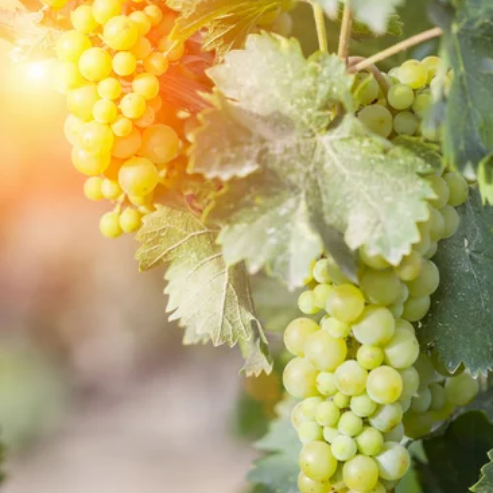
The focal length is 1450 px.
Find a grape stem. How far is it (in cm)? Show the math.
Location: (396, 49)
Opposite edges: (349, 70), (441, 30)
Size in pixels = √((441 - 349)² + (70 - 30)²) = 100 px
Physical size ≈ 3.9 cm
Distance from the camera = focal length · physical size / size in pixels = 1450 · 3.9 / 100 = 56.5 cm
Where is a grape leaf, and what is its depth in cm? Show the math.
Location: (302, 166)
Opposite edges: (218, 66), (393, 263)
Size in pixels = √((393 - 218)² + (263 - 66)²) = 264 px
Physical size ≈ 10.1 cm
Distance from the camera = focal length · physical size / size in pixels = 1450 · 10.1 / 264 = 55.5 cm
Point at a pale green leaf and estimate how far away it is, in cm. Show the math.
Location: (202, 284)
Opposite edges: (152, 213), (266, 371)
Size in pixels = √((266 - 152)² + (371 - 213)²) = 195 px
Physical size ≈ 8.6 cm
Distance from the camera = focal length · physical size / size in pixels = 1450 · 8.6 / 195 = 63.9 cm
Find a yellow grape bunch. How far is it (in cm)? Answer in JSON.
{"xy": [368, 388], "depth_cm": 60.4}
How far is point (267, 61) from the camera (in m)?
0.564
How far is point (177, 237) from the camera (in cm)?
64.5
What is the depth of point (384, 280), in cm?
58.9
